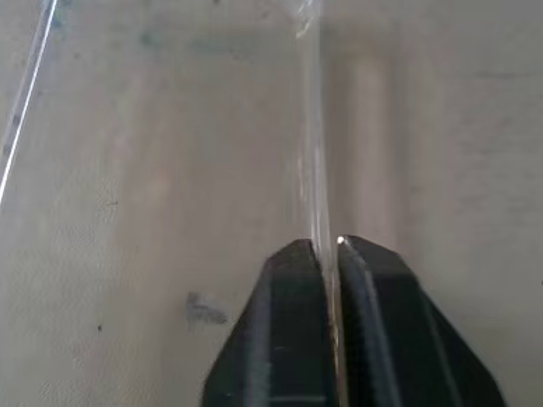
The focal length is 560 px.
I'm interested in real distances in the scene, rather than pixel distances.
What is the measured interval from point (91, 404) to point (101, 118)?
62mm

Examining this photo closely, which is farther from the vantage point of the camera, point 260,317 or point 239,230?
point 239,230

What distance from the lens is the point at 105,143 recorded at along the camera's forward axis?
0.12 metres

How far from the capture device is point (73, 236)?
0.11m

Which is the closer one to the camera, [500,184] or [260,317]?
[260,317]

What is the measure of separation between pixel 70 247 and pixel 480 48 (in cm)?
11.1

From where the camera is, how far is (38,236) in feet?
0.35

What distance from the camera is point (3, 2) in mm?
141

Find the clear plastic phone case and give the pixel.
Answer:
[150,239]

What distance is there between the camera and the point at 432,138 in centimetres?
12.6

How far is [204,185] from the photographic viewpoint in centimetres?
11.5

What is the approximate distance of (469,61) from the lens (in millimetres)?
140

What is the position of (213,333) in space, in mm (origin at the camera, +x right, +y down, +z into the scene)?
(-10, 23, 98)

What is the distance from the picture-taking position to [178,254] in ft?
0.35

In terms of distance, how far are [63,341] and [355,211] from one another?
0.200 ft

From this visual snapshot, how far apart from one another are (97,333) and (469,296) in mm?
69

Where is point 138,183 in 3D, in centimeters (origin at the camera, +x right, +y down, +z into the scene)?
(-2.7, -0.4, 11.4)

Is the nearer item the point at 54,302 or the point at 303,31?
the point at 54,302
